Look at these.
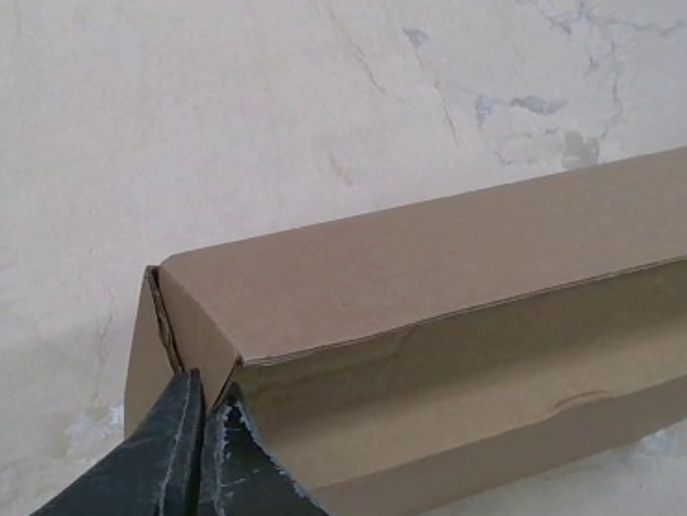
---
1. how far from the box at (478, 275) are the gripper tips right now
Estimated at 6.5 cm.
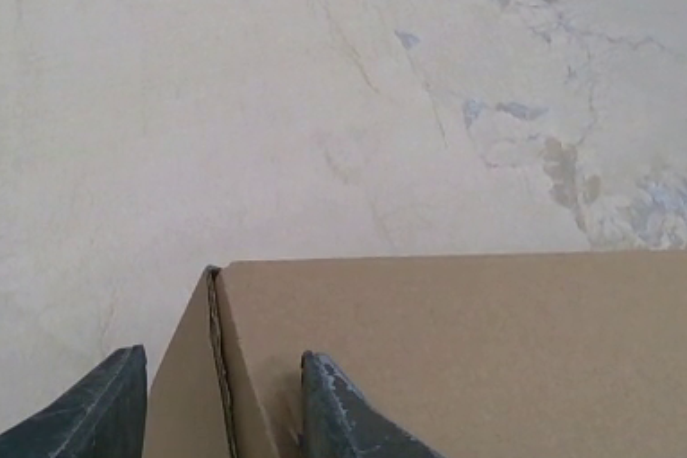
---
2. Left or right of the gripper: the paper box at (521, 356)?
From what I can see, right.
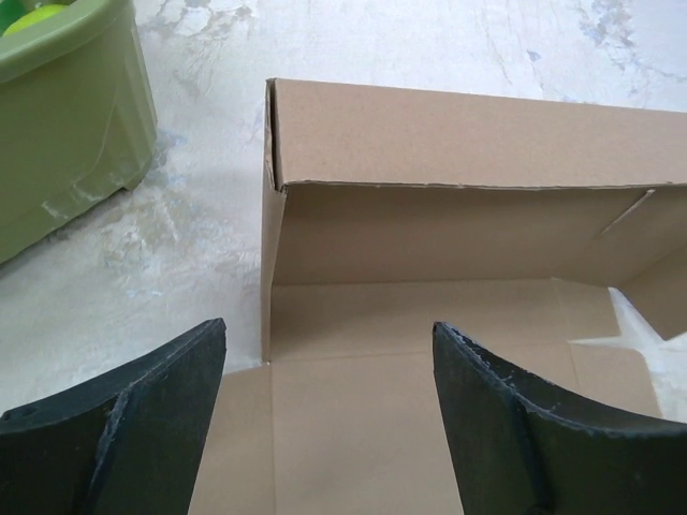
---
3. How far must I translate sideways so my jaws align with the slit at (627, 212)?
Looks like 19.8 cm right.
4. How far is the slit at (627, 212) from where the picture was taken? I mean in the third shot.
The depth is 28.2 cm.
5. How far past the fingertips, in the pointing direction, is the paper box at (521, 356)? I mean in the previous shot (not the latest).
1.5 cm.
